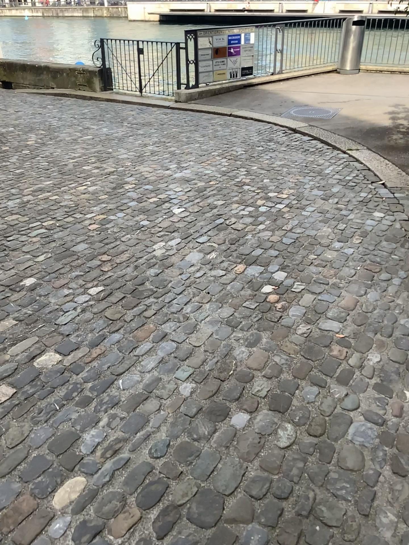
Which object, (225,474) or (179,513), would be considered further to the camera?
(225,474)

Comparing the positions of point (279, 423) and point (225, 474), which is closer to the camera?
point (225, 474)

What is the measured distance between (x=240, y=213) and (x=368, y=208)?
44.6 inches

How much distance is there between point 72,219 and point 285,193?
193 centimetres

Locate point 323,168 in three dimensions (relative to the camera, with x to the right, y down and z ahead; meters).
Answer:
(1.32, -1.08, 4.97)

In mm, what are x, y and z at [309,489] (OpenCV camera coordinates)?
(368, 781, 1582)

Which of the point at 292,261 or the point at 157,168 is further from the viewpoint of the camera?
the point at 157,168

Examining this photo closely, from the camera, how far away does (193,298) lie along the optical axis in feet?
8.73

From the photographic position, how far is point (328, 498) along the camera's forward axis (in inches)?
61.1

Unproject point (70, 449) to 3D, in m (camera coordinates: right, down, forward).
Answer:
(-0.50, 0.69, 1.71)

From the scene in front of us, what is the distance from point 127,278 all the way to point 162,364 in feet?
2.80

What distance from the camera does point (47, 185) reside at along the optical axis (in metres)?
4.50

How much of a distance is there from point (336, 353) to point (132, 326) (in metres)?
1.06

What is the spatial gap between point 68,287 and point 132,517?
1571 millimetres

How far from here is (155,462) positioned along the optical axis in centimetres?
167

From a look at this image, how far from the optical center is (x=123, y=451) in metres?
1.71

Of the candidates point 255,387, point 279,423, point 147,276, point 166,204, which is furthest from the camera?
point 166,204

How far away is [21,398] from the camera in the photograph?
1.95 metres

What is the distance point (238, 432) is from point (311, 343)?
2.31 feet

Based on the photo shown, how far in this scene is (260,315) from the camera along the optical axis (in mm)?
2512

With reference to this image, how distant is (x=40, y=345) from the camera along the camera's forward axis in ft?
7.45

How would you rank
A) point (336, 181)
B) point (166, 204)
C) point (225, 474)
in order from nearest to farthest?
point (225, 474), point (166, 204), point (336, 181)

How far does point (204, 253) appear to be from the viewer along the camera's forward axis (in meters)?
3.16
